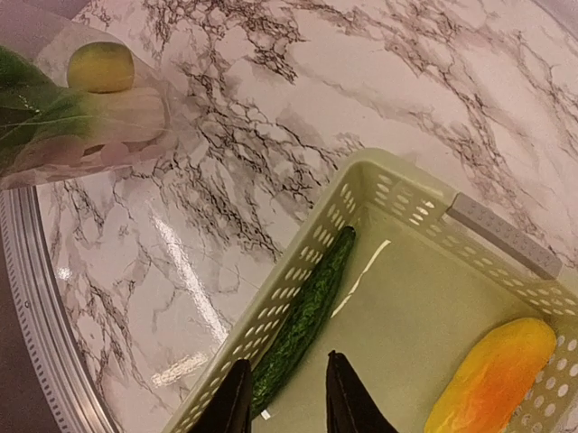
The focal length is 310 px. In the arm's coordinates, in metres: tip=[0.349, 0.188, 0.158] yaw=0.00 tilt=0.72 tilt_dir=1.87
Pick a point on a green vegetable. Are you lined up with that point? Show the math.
Green vegetable: at (310, 311)
Spot straight below the gripper: (330, 320)
Error right in the picture ~ -0.012 m
Error up in the picture ~ 0.010 m
Picture right, in the arm's axes = (cos(yaw), sin(yaw)) = (cos(0.00), sin(0.00)) = (1.000, 0.000)
Picture up, in the arm's axes = (-sin(yaw), cos(yaw)) = (0.000, 1.000)
Move = error right * picture right + error up * picture up = -0.012 * (1.000, 0.000) + 0.010 * (0.000, 1.000) = (-0.012, 0.010) m
New position = tip + move = (0.349, 0.188) + (-0.012, 0.010) = (0.337, 0.198) m
Length of the move = sqrt((-0.012)**2 + 0.010**2) = 0.016 m
Lined up (within 0.02 m)? 0.016 < 0.02, so yes
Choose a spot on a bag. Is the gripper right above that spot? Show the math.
Bag: at (87, 110)
Spot straight below the gripper: (330, 320)
Error right in the picture ~ -0.157 m
Error up in the picture ~ 0.149 m
Picture right, in the arm's axes = (cos(yaw), sin(yaw)) = (cos(0.00), sin(0.00)) = (1.000, 0.000)
Picture up, in the arm's axes = (-sin(yaw), cos(yaw)) = (0.000, 1.000)
Move = error right * picture right + error up * picture up = -0.157 * (1.000, 0.000) + 0.149 * (0.000, 1.000) = (-0.157, 0.149) m
New position = tip + move = (0.349, 0.188) + (-0.157, 0.149) = (0.192, 0.337) m
Length of the move = sqrt((-0.157)**2 + 0.149**2) = 0.216 m
Lined up (within 0.02 m)? 0.216 >= 0.02, so no
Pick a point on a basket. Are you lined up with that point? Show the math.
Basket: at (440, 271)
Spot straight below the gripper: (330, 320)
Error right in the picture ~ 0.088 m
Error up in the picture ~ 0.034 m
Picture right, in the arm's axes = (cos(yaw), sin(yaw)) = (cos(0.00), sin(0.00)) = (1.000, 0.000)
Picture up, in the arm's axes = (-sin(yaw), cos(yaw)) = (0.000, 1.000)
Move = error right * picture right + error up * picture up = 0.088 * (1.000, 0.000) + 0.034 * (0.000, 1.000) = (0.088, 0.034) m
New position = tip + move = (0.349, 0.188) + (0.088, 0.034) = (0.437, 0.222) m
Length of the move = sqrt(0.088**2 + 0.034**2) = 0.094 m
Lined up (within 0.02 m)? 0.094 >= 0.02, so no
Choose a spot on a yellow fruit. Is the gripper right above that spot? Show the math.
Yellow fruit: at (101, 67)
Spot straight below the gripper: (330, 320)
Error right in the picture ~ -0.171 m
Error up in the picture ~ 0.204 m
Picture right, in the arm's axes = (cos(yaw), sin(yaw)) = (cos(0.00), sin(0.00)) = (1.000, 0.000)
Picture up, in the arm's axes = (-sin(yaw), cos(yaw)) = (0.000, 1.000)
Move = error right * picture right + error up * picture up = -0.171 * (1.000, 0.000) + 0.204 * (0.000, 1.000) = (-0.171, 0.204) m
New position = tip + move = (0.349, 0.188) + (-0.171, 0.204) = (0.178, 0.392) m
Length of the move = sqrt((-0.171)**2 + 0.204**2) = 0.266 m
Lined up (within 0.02 m)? 0.266 >= 0.02, so no
